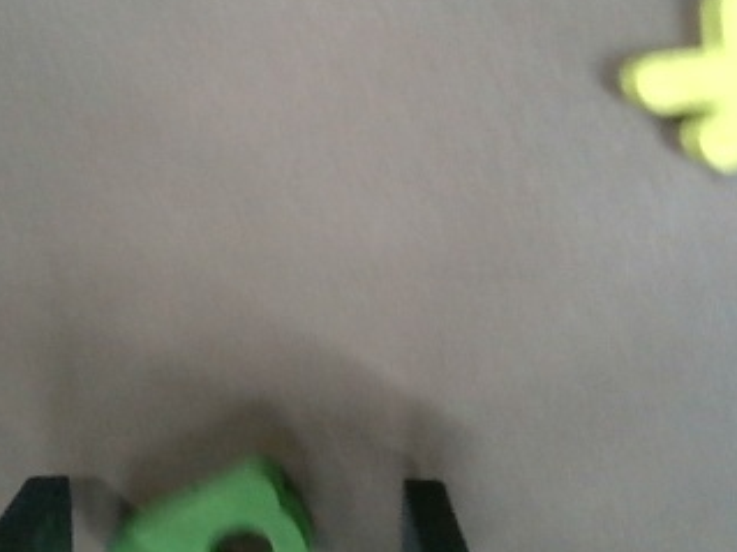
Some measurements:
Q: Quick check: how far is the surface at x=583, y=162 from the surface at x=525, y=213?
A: 1.2 cm
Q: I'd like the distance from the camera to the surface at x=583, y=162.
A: 14.7 cm
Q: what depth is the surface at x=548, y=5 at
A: 14.2 cm
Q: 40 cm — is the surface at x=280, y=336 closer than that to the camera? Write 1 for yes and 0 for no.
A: 1
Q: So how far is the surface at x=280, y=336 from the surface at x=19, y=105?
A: 5.8 cm
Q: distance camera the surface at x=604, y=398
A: 15.6 cm
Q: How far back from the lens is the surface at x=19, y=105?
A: 14.2 cm
